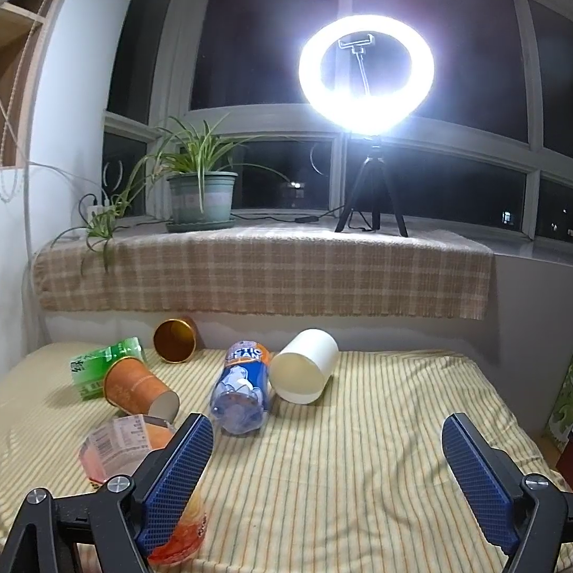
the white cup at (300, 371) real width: 2.6 inches
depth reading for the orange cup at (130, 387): 12.4 inches
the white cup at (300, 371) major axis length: 4.2 inches
